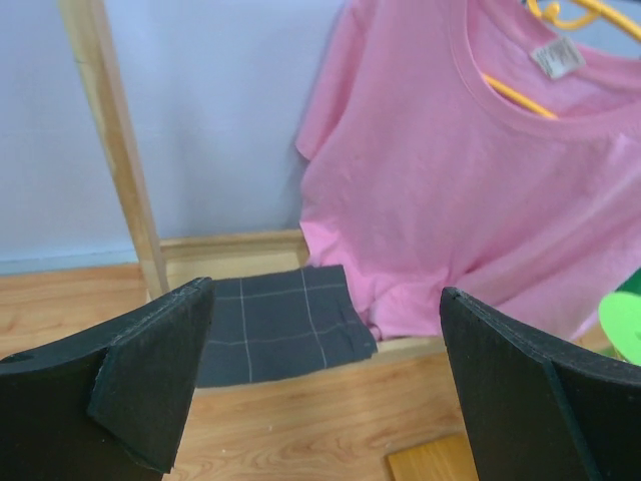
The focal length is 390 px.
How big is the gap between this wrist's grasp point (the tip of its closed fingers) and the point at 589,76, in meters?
0.328

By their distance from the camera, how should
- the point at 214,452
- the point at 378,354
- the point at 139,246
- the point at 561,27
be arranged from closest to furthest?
1. the point at 561,27
2. the point at 139,246
3. the point at 214,452
4. the point at 378,354

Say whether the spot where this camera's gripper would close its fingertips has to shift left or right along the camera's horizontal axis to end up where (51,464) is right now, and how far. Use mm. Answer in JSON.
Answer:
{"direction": "left", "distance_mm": 48}

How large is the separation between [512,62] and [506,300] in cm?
28.9

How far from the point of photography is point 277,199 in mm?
659

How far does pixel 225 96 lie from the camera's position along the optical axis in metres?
0.485

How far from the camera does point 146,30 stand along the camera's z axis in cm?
40.1

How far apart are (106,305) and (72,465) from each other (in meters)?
0.587

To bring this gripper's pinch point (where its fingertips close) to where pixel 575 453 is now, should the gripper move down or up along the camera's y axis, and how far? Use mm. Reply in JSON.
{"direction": "down", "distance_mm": 19}

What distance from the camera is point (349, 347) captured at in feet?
1.735

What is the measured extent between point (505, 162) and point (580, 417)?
38.9 centimetres

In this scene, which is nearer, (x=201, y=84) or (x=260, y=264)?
(x=201, y=84)

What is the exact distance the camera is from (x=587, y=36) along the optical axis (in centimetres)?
31.9

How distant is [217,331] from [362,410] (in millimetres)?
236

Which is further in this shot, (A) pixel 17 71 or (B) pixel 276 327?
(B) pixel 276 327

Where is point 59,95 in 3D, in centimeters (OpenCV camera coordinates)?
(-29.7, -16.5, 42.9)

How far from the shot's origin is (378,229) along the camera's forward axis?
23.70 inches

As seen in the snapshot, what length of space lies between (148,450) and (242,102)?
466 millimetres

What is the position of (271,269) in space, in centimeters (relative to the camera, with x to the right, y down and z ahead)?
(-9.4, 4.3, 67.0)

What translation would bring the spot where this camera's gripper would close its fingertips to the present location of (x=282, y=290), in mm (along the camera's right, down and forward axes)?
(-68, 53, 464)

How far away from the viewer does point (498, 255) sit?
0.491 m

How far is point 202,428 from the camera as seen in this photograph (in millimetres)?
511

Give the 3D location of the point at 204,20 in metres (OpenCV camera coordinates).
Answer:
(-0.129, -0.236, 0.408)

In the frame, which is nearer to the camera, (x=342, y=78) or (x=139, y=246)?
(x=139, y=246)

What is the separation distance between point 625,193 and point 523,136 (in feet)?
0.333

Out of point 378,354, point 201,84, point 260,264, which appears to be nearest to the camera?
point 201,84

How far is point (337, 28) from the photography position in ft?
1.462
